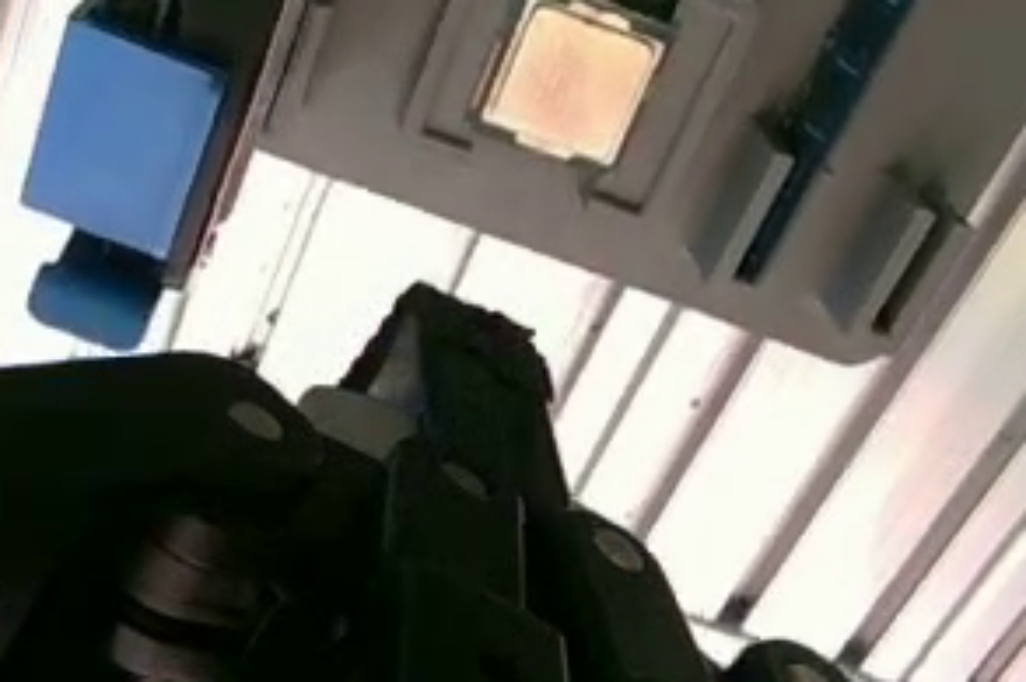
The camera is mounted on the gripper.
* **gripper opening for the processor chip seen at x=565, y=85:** 3 cm
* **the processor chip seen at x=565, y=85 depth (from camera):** 31 cm
